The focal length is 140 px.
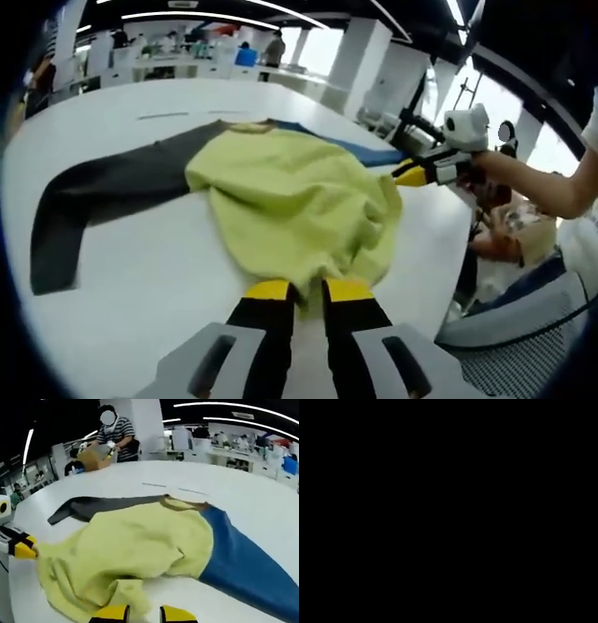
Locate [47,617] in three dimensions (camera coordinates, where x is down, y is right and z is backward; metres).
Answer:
(0.145, -0.150, -0.117)

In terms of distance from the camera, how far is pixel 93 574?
145 mm

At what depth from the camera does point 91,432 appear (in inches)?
173.73

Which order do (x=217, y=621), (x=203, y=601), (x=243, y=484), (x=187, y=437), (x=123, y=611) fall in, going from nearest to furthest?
(x=123, y=611), (x=217, y=621), (x=203, y=601), (x=243, y=484), (x=187, y=437)

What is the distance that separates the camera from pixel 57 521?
1.270ft

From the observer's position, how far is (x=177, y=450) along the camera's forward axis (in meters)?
2.359

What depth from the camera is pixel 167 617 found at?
74 mm

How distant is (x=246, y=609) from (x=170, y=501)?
0.979 feet

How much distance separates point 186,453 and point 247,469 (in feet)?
8.795

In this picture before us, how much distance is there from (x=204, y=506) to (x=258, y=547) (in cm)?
16.3

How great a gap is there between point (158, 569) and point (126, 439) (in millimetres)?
1542

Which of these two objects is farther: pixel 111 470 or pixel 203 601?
pixel 111 470

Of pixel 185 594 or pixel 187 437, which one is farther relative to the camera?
pixel 187 437

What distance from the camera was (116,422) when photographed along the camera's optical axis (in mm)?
1346

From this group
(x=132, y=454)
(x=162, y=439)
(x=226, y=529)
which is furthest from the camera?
(x=162, y=439)

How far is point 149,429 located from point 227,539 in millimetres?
3189

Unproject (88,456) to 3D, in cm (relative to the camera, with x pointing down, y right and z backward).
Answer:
(-55.6, -57.4, -122.7)

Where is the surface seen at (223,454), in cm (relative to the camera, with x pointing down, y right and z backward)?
(-102.9, 123.7, -202.8)

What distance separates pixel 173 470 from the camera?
74.7 centimetres

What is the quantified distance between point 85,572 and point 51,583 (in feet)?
0.331

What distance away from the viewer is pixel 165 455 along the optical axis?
305.2 centimetres

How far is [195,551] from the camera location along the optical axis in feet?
0.649

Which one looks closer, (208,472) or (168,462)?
(208,472)
